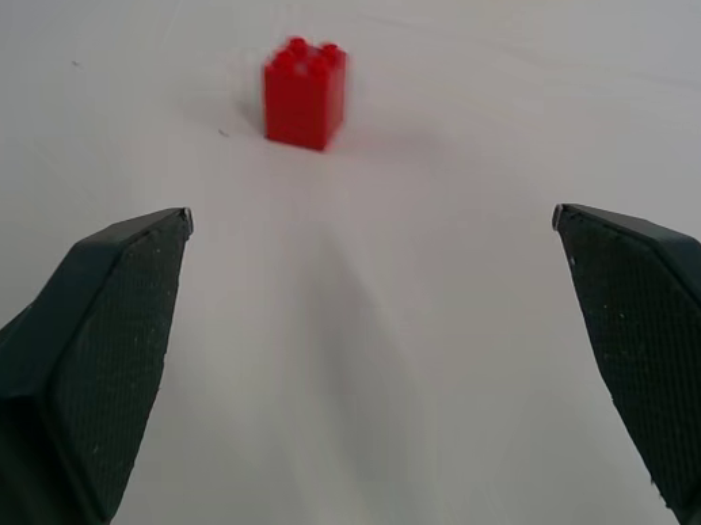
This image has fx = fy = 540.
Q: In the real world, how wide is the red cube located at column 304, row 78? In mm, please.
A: About 37 millimetres.
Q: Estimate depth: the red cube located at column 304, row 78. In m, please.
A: It's 0.228 metres away.
